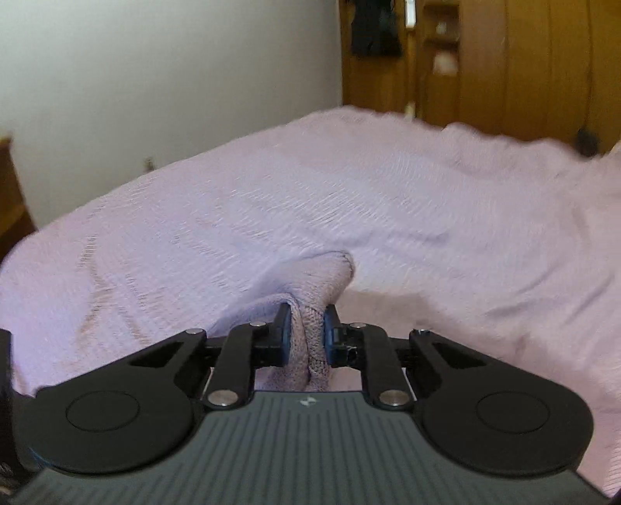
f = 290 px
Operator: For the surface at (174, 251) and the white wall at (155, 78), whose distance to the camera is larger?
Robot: The white wall at (155, 78) is the farther one.
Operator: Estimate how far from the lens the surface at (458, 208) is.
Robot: It's about 53.3cm away.
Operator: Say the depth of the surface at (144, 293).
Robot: 35.0cm or so.
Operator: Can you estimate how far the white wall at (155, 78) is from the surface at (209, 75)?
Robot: Somewhere around 45.1cm.
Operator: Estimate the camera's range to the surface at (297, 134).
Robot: 97.3cm.
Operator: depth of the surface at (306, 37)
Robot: Depth: 237.1cm.
